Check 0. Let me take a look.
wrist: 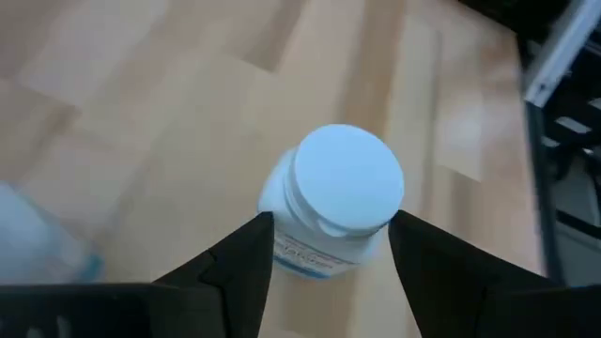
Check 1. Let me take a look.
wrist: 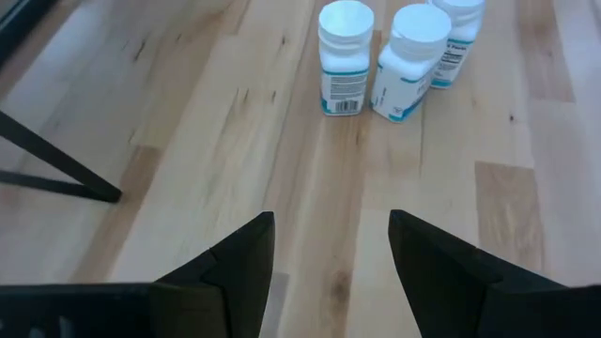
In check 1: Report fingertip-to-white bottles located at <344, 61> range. around 151 mm
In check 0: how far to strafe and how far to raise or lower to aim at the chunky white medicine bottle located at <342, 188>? right: 2 mm, up: 18 mm
